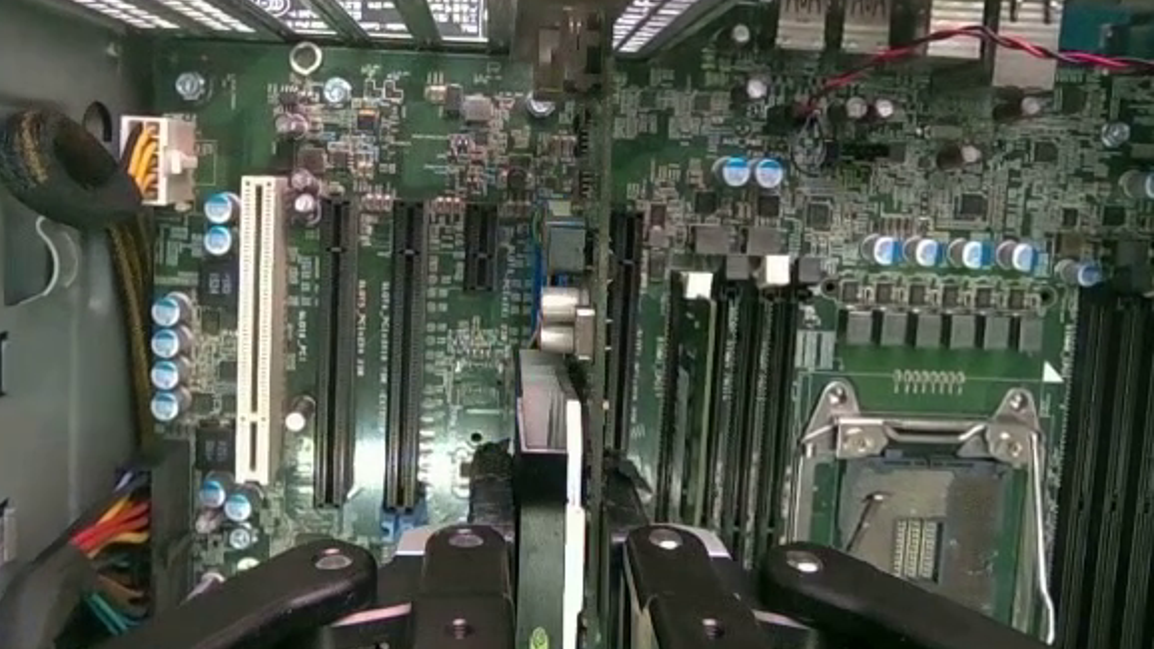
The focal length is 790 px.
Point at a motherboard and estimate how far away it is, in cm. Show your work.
Position in the image: (849, 266)
Edge pixels: (157, 282), (1075, 343)
Size in the image = sqrt((1075 - 157)^2 + (343 - 282)^2) = 920 px
Real size: about 27.5 cm
Distance from the camera = focal length * real size / size in the image = 790 * 27.5 / 920 = 23.6 cm
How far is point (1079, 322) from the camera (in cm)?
23.4
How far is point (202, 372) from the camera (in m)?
0.228
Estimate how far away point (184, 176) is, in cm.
21.7
